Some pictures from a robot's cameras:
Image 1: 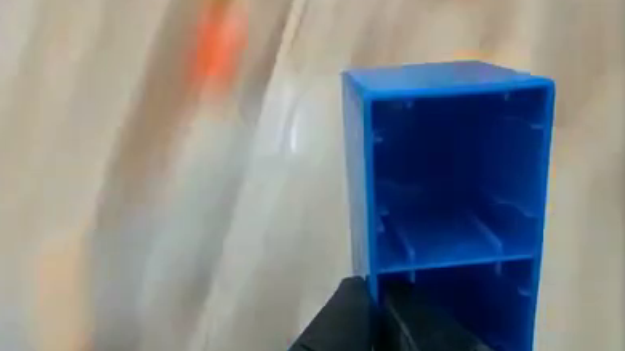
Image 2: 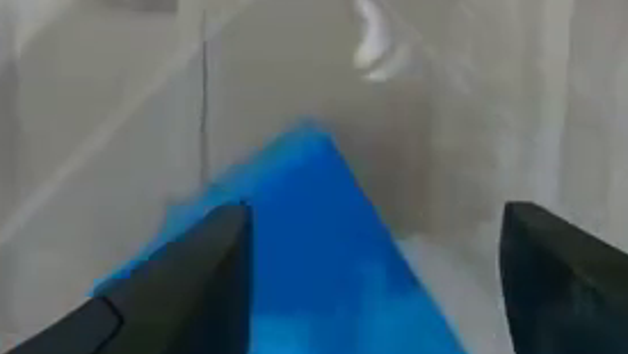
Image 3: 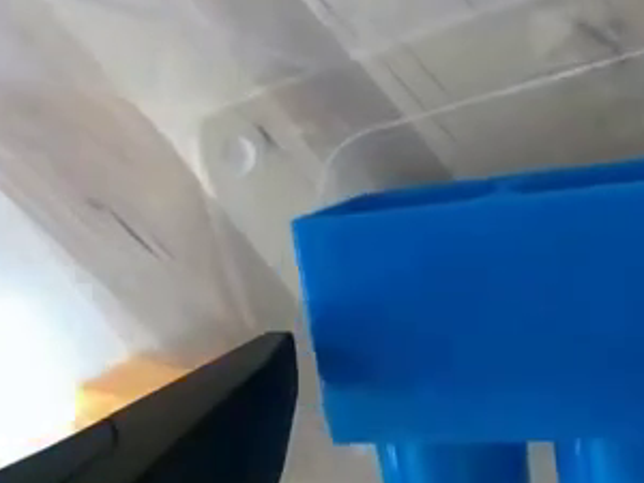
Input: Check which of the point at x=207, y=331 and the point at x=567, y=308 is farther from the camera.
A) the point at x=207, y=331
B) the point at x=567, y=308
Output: A
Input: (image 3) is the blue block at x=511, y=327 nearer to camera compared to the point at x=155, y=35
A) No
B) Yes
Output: B
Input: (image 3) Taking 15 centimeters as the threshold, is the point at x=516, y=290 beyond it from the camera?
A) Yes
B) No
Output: B
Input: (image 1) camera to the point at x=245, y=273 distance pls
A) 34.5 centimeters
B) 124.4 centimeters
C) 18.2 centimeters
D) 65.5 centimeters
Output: A
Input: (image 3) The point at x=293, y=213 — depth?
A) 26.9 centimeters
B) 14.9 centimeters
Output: B
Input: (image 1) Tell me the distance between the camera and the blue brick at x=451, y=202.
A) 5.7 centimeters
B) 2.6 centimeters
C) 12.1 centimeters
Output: C
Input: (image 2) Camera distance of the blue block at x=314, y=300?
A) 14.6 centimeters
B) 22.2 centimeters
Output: A
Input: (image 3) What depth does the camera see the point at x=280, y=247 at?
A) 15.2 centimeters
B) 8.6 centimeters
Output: A
